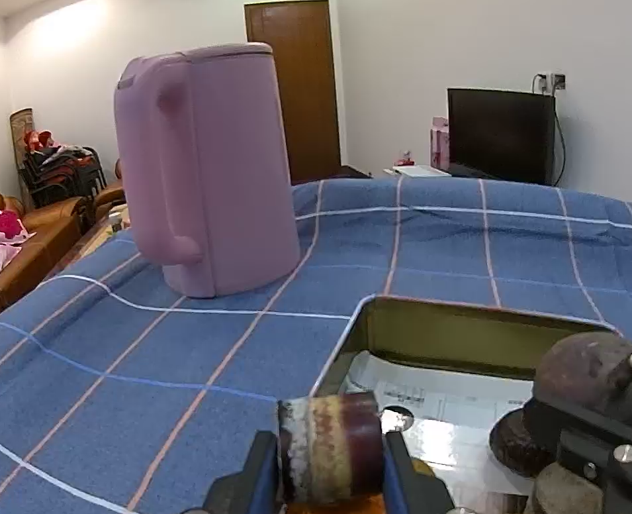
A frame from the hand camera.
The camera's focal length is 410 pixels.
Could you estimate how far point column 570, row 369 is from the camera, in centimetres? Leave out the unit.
11.2
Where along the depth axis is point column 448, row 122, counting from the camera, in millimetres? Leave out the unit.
2112
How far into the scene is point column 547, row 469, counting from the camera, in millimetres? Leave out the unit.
120
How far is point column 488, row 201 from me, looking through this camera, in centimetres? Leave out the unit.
39.2
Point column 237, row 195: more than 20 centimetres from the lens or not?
Yes
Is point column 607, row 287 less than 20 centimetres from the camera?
No
